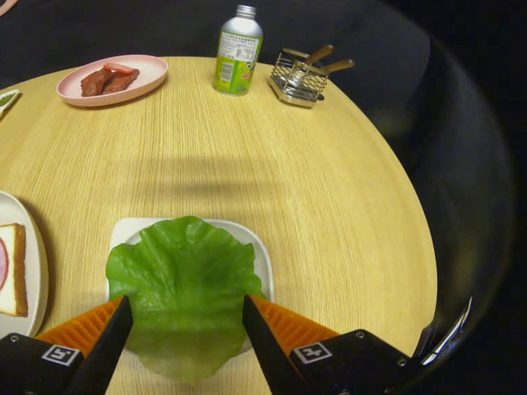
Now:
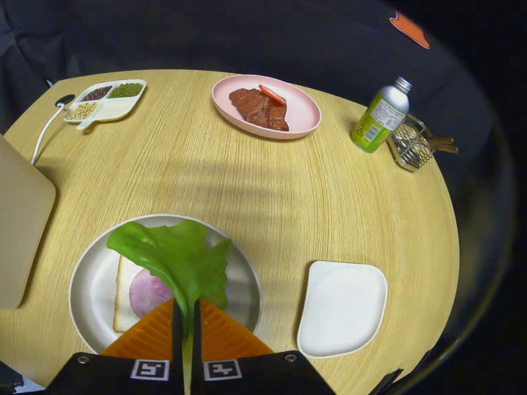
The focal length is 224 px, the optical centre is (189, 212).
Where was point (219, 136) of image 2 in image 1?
[57, 119]
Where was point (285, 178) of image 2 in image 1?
[108, 138]
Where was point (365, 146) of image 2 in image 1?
[226, 88]
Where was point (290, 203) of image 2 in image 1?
[107, 160]
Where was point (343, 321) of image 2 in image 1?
hidden
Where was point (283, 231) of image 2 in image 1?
[94, 188]
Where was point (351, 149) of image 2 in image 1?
[210, 96]
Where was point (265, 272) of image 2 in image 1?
[70, 237]
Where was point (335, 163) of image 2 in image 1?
[181, 111]
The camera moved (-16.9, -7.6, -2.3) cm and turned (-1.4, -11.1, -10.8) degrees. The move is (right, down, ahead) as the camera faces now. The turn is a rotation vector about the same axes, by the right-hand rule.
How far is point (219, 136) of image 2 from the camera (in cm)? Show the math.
Match in image 1: (57, 119)
Lens distortion: too large to triangulate
Estimated depth: about 34.2 cm
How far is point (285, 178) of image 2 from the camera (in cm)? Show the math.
Match in image 1: (108, 138)
Lens distortion: too large to triangulate
Estimated depth: about 30.0 cm
